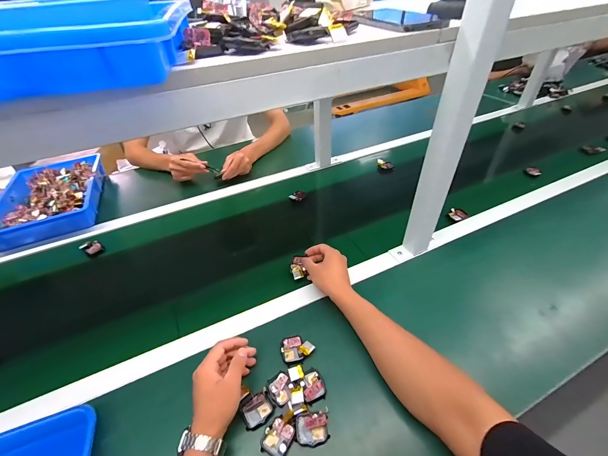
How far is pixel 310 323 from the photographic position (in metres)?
0.501

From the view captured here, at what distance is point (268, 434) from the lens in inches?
15.37

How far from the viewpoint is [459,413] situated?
0.342m

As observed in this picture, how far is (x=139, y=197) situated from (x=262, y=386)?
2.793 ft

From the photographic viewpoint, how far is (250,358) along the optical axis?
458mm

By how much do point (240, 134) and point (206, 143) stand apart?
0.142 m

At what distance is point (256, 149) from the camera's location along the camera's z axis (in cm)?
94.9

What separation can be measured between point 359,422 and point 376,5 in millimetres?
668

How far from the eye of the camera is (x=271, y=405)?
0.420m

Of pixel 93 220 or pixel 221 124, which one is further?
pixel 221 124

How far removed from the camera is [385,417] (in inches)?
15.54

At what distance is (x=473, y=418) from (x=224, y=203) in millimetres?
1244

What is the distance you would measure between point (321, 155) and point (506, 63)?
4.253 ft

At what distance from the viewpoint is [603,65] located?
1.287 m

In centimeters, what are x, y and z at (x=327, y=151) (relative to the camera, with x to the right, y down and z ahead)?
(7.4, -23.7, 87.2)

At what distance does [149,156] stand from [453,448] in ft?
3.337

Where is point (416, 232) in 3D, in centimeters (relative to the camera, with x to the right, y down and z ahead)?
(23.5, 0.9, 58.8)

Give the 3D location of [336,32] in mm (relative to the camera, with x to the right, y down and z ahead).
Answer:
(38, -229, 331)

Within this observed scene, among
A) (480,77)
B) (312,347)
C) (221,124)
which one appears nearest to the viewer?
(480,77)

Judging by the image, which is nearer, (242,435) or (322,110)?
(242,435)

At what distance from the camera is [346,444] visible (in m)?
0.383

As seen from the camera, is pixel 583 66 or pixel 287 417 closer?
pixel 287 417

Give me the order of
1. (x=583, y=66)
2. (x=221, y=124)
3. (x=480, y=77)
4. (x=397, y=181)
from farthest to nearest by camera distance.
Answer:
(x=583, y=66) → (x=221, y=124) → (x=397, y=181) → (x=480, y=77)
